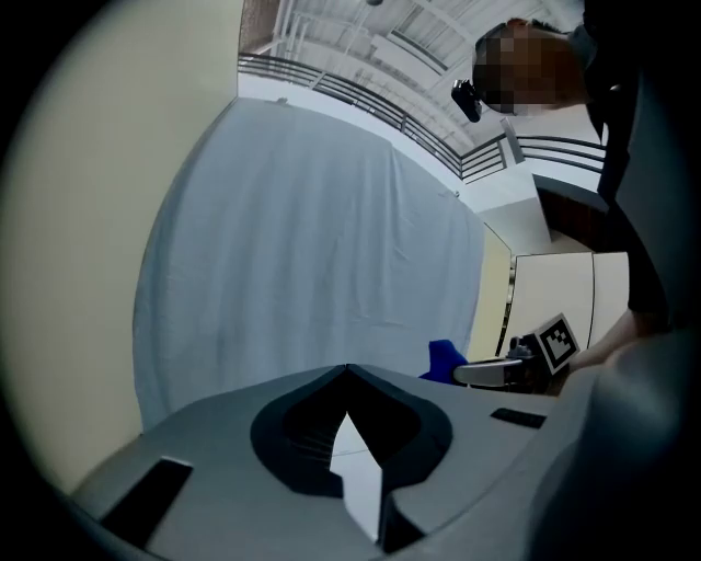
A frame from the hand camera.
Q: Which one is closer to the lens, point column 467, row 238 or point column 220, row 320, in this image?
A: Point column 220, row 320
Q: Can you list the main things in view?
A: A grey-blue hanging sheet, a person with a head-mounted device, a railing, a handheld device with a marker tag and a blue tip, pale wall panels, and a grey and black gripper part in front.
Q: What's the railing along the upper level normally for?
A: It keeps people from falling off the raised level.
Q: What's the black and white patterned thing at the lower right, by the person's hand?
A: A square fiducial marker tag
